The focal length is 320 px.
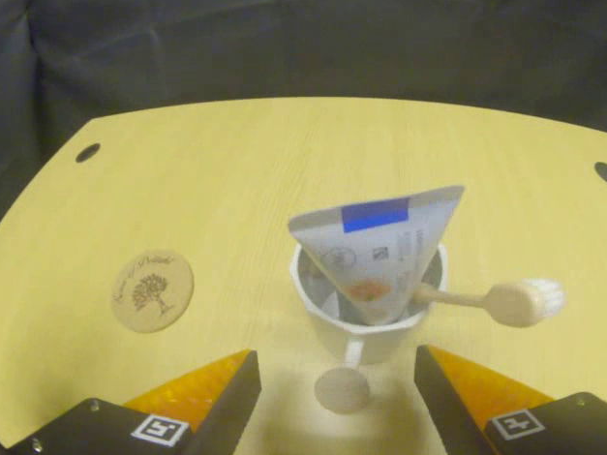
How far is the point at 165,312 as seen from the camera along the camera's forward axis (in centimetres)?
22.6

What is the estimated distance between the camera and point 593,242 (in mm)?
204

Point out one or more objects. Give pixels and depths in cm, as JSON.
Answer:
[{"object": "table", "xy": [565, 384], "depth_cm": 13.3}]

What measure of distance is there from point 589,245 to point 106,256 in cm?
48.6

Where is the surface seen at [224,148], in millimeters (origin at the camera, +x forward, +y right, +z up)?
(377, -103, 113)

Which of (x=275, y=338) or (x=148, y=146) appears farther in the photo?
(x=148, y=146)

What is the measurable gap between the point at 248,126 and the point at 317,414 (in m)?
0.396

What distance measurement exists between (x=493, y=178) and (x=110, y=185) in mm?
473

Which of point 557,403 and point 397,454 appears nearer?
point 557,403

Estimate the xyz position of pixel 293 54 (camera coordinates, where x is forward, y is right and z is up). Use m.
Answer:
(0.460, -0.025, 0.337)

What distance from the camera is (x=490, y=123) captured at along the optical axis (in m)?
0.357

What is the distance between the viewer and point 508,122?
35.5 centimetres

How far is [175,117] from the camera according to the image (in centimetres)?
47.2

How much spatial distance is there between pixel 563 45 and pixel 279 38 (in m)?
0.487

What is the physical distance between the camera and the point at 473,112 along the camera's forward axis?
0.381m

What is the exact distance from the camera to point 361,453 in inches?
5.57

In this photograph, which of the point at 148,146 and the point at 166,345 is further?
the point at 148,146

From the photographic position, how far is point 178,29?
18.13 inches
